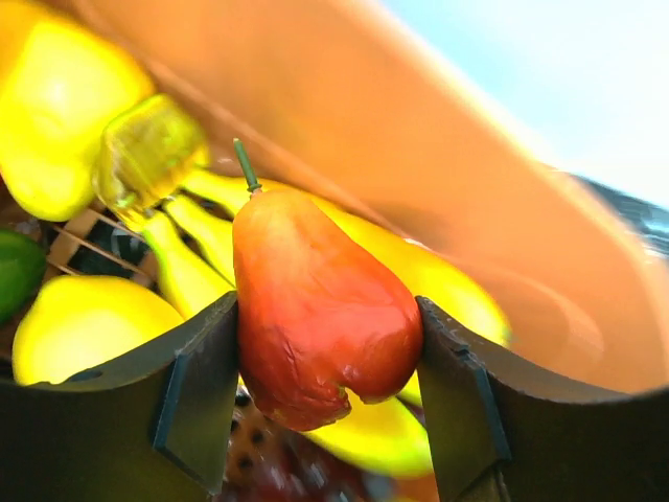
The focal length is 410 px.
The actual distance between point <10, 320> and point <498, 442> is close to 8 in.
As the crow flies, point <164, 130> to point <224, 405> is 5 in.
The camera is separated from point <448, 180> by 7 in.
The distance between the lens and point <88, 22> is 7 in.
